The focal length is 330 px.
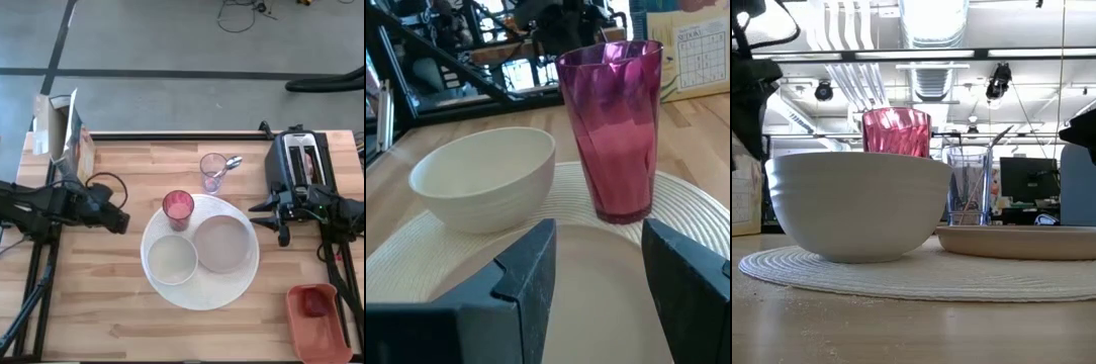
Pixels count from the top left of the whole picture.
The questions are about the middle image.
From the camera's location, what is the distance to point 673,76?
1.878 feet

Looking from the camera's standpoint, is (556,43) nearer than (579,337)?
No

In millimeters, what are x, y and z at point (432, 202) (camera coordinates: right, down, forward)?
(-101, 18, 299)

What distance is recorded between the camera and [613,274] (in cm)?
26.7

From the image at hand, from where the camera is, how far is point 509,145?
408mm

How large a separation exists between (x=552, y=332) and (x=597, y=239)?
101 millimetres

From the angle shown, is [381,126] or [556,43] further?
[381,126]

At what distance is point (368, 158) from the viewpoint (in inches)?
24.50

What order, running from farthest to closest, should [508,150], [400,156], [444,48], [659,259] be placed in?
[444,48]
[400,156]
[508,150]
[659,259]

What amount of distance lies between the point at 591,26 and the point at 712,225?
324 millimetres

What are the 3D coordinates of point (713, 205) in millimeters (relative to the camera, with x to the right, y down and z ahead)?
(164, 24, 313)

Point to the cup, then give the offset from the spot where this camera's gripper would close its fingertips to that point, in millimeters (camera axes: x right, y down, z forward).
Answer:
(615,131), offset (35, -60, 158)

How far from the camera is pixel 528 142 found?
1.287 ft

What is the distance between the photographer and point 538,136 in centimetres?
37.7

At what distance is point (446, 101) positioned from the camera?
75.8cm

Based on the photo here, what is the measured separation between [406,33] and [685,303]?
2.410 feet

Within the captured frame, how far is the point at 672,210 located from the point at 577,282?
125mm

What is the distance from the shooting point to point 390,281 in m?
0.318
